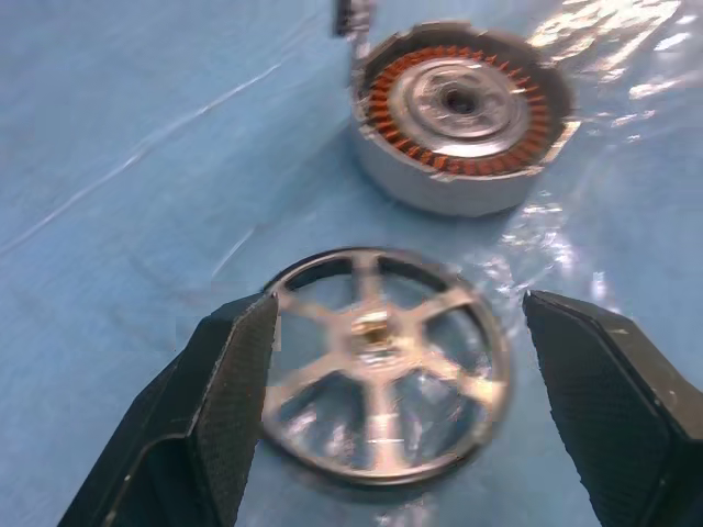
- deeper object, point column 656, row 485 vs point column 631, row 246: Point column 631, row 246
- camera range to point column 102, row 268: 17.0 centimeters
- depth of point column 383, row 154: 16.9 centimeters
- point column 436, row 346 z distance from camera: 15.5 centimeters
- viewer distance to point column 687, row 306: 16.4 centimeters
